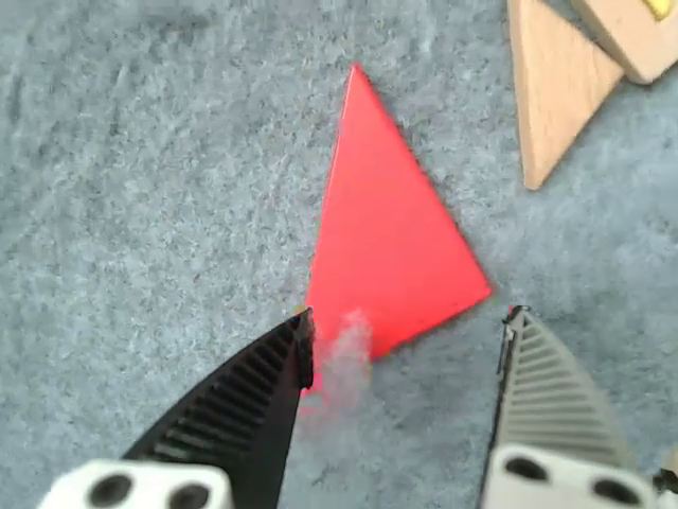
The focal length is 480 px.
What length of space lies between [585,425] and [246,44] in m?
0.112

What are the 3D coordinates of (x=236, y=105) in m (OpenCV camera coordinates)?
(-0.027, -0.039, 0.126)

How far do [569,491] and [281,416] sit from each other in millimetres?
57

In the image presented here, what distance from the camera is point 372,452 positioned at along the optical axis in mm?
170

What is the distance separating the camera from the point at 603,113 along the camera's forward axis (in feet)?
0.411

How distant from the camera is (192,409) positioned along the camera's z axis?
0.089 meters

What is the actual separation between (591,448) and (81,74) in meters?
0.141

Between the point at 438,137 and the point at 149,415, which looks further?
the point at 149,415

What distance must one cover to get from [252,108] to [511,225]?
79 mm

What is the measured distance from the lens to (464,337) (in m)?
0.152

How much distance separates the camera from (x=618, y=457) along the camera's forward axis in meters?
0.076

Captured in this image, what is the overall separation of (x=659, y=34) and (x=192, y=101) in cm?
11.4

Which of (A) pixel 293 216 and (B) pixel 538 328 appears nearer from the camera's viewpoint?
(B) pixel 538 328

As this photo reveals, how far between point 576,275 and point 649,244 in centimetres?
2.1

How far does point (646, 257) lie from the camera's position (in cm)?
14.0

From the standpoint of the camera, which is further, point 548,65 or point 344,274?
point 344,274

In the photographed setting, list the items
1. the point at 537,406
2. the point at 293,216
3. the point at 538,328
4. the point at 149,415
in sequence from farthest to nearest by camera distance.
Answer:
the point at 149,415 > the point at 293,216 > the point at 538,328 > the point at 537,406

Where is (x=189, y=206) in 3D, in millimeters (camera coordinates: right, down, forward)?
(-43, -14, 137)

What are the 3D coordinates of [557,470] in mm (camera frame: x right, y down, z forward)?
(33, 32, 71)

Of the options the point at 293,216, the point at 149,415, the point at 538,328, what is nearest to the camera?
the point at 538,328

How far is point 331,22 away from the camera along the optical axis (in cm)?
11.9

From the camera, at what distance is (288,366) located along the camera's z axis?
11.0 centimetres

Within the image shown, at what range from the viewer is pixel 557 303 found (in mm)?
146
